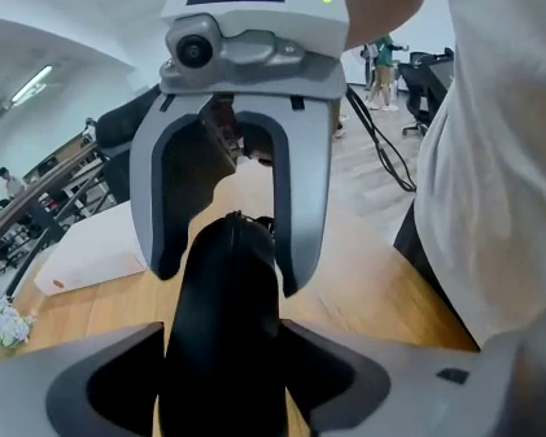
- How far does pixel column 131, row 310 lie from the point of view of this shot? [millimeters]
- Pixel column 131, row 310 sits about 243 millimeters away.
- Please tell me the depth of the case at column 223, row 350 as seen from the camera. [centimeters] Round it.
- 8 centimeters or so.
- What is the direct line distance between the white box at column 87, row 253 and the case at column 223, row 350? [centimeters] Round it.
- That's roughly 40 centimeters.
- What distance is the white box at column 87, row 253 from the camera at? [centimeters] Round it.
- Roughly 28 centimeters from the viewpoint.
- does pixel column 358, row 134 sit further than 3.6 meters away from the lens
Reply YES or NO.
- NO
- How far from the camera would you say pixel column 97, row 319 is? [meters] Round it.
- Around 0.23 meters.
